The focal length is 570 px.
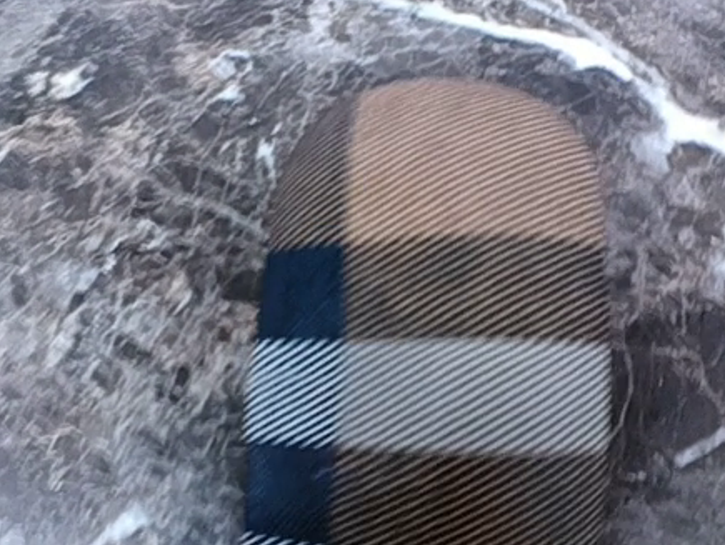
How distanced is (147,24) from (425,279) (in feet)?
0.413

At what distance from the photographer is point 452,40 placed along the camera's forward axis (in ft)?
0.449

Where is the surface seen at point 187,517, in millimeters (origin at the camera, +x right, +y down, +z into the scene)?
(-41, 56, 120)

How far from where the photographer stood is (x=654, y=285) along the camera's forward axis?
0.383 ft

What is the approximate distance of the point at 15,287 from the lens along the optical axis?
0.462 ft

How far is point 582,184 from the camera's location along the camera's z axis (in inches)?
3.61

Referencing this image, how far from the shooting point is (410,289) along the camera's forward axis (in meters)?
0.086

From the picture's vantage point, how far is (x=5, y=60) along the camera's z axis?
0.162 metres

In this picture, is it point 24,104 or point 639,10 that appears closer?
point 639,10

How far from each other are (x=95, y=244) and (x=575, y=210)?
0.116 metres

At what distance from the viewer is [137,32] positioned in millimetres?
153

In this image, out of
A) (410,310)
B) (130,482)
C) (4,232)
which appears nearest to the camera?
(410,310)

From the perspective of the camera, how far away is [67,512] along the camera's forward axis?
0.410 feet

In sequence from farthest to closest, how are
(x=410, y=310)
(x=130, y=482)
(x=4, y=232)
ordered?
(x=4, y=232), (x=130, y=482), (x=410, y=310)

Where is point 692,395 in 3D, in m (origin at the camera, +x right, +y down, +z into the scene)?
(0.073, 0.026, 0.110)

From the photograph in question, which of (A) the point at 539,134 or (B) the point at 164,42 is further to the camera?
(B) the point at 164,42

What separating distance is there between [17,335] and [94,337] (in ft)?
0.090

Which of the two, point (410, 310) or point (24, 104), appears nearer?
point (410, 310)

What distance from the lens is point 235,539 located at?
0.118 metres

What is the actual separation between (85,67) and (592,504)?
173 mm

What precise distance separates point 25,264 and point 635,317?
0.516ft

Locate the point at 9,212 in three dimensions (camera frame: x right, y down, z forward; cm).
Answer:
(-10.4, -1.9, 14.7)

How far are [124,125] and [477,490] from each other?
0.130m
